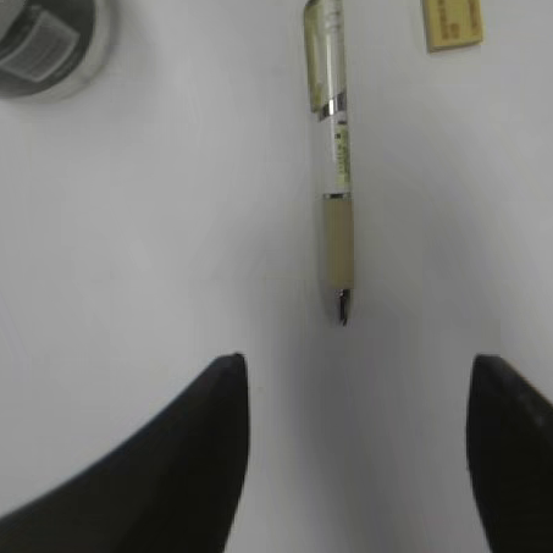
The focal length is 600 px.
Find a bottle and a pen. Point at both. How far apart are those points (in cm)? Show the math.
Bottle: pixel (33, 27), depth ≈ 17.3 cm
Pen: pixel (324, 22), depth ≈ 23.8 cm
Offset in the image plane ≈ 8.5 cm
Depth offset = 23.8 - 17.3 = 6.5 cm
Total distance = √(offset in the image plane² + depth offset²) = √(8.5² + 6.5²) = 10.7 cm
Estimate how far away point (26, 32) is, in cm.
17.2
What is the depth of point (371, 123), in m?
0.250
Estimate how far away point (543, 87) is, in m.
0.255
